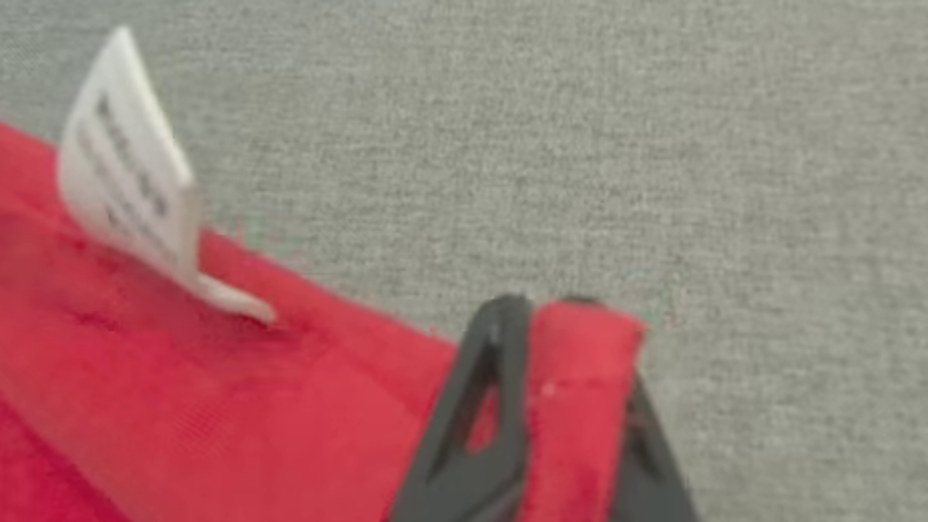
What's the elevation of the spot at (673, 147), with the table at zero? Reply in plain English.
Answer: Its height is 0.0 cm.
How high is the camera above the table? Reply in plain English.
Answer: It's 12.1 cm up.
